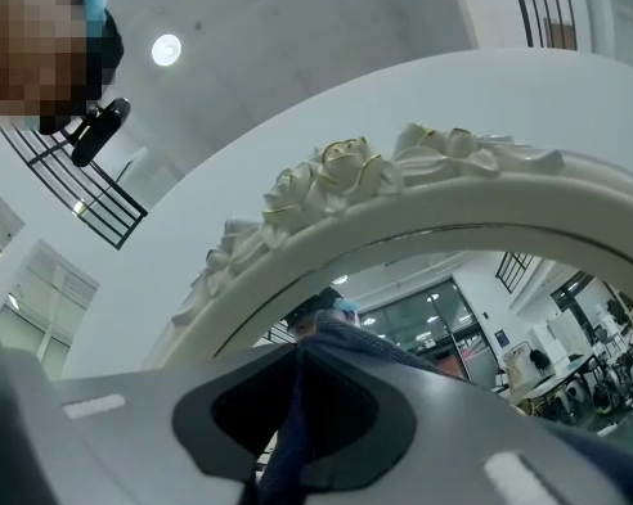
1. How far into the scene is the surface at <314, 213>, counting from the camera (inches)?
Seen from the camera, the surface at <314, 213> lies at a depth of 5.3 in.
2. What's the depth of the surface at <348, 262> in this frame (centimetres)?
The estimated depth of the surface at <348, 262> from the camera is 15.7 cm.
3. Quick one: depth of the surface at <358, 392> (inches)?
In camera coordinates, the surface at <358, 392> has a depth of 2.7 in.
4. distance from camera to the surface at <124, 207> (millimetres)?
Measured from the camera, the surface at <124, 207> is 1881 mm away.
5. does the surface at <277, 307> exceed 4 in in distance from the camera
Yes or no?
Yes
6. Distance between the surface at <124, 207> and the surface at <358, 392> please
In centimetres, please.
The Euclidean distance from the surface at <124, 207> to the surface at <358, 392> measures 322.0 cm.
